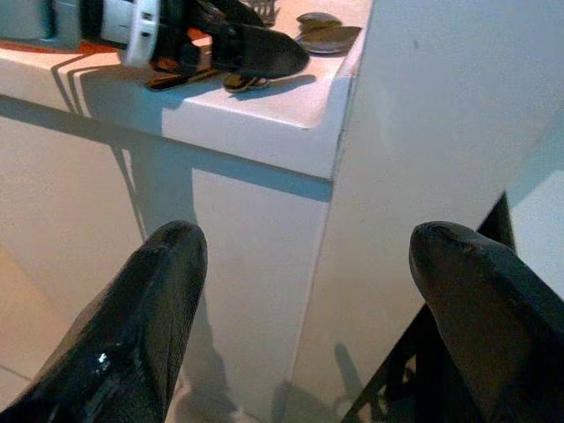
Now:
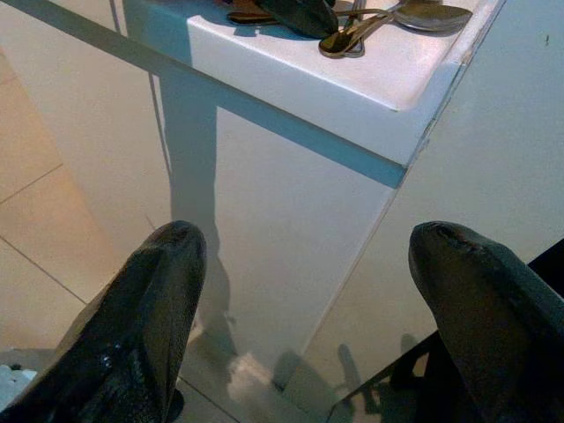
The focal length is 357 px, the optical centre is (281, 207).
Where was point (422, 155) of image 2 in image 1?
[343, 165]
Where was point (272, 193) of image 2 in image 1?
[218, 230]
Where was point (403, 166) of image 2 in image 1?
[328, 180]
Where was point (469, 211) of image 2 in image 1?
[399, 209]
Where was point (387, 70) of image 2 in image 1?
[294, 92]
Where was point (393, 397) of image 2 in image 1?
[393, 405]
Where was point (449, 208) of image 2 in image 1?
[381, 209]
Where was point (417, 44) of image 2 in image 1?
[319, 64]
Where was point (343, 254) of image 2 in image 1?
[300, 275]
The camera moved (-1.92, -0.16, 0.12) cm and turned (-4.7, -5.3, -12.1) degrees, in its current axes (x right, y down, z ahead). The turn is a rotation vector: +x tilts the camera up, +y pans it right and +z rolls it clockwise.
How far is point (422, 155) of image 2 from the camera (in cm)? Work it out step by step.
Same point in image 1: (343, 165)
Lens distortion: small
Corrected for the turn = (343, 165) rotated by (4.7, 5.3, 12.1) degrees = (389, 152)
Shift in x = 389 - 422 = -33 px
Pixels from centre = 389 - 281 = 108 px
Depth = (focal length * move right - pixels from centre * move ahead) / shift = (357 * (-1.92) - 108 * 0.12) / (-33) = (-685.44 - 12.96) / (-33) = -698.4 / (-33) = 21.2 cm
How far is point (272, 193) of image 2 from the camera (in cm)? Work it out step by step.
Same point in image 1: (218, 230)
Lens distortion: small
Corrected for the turn = (218, 230) rotated by (4.7, 5.3, 12.1) degrees = (251, 191)
Shift in x = 251 - 272 = -21 px
Pixels from centre = 251 - 281 = -30 px
Depth = (focal length * move right - pixels from centre * move ahead) / shift = (357 * (-1.92) - (-30) * 0.12) / (-21) = (-685.44 - (-3.6)) / (-21) = -681.84 / (-21) = 32.5 cm
